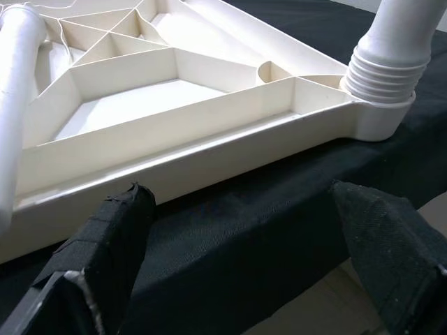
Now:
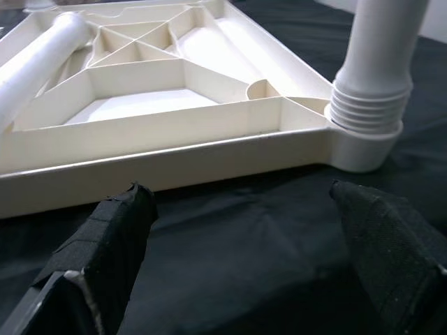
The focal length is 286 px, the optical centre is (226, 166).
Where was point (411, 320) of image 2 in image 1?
on the gripper
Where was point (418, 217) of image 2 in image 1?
on the gripper
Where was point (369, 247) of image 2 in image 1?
on the gripper
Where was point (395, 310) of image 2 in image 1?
on the gripper
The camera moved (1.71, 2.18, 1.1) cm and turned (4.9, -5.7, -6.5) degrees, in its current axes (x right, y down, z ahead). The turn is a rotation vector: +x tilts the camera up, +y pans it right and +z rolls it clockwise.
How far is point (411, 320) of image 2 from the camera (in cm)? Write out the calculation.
In image 1: it moves with the camera, so can't triangulate
Depth ≈ 6.5 cm
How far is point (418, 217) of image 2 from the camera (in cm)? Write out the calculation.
In image 1: it moves with the camera, so can't triangulate
Depth ≈ 7.0 cm
